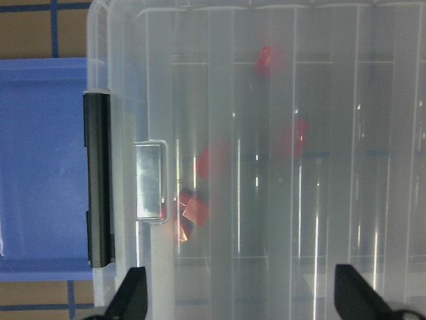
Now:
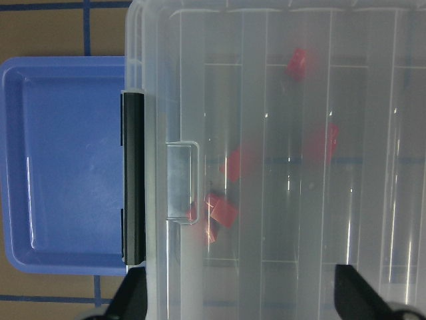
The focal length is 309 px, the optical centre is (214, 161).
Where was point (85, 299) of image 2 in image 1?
[59, 305]
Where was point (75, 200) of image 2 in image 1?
[46, 204]
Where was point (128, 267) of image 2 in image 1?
[94, 270]
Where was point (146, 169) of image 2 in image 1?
[111, 169]
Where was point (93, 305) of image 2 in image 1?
[67, 311]
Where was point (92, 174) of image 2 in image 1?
[63, 177]
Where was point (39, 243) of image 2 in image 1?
[9, 250]
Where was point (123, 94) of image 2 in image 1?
[85, 94]
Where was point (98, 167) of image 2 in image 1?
[68, 170]
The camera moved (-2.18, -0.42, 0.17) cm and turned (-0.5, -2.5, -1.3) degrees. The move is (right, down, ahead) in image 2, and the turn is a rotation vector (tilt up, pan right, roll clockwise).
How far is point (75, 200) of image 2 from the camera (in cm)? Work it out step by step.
Same point in image 1: (46, 204)
Lens distortion: small
With the camera's turn undone = (46, 204) rotated by (0.5, 2.5, 1.3) degrees = (62, 197)
Disparity in x = 62 - 75 = -13 px
Pixels from centre = 62 - 214 = -152 px
Depth = (focal length * move right - pixels from centre * move ahead) / disparity = (309 * (-2.18) - (-152) * 0.17) / (-13) = (-673.62 - (-25.84)) / (-13) = -647.78 / (-13) = 49.8 cm
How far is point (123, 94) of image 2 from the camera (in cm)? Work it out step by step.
Same point in image 1: (85, 94)
Lens distortion: small
With the camera's turn undone = (85, 94) rotated by (0.5, 2.5, 1.3) degrees = (102, 90)
Disparity in x = 102 - 123 = -21 px
Pixels from centre = 102 - 214 = -112 px
Depth = (focal length * move right - pixels from centre * move ahead) / disparity = (309 * (-2.18) - (-112) * 0.17) / (-21) = (-673.62 - (-19.04)) / (-21) = -654.58 / (-21) = 31.2 cm
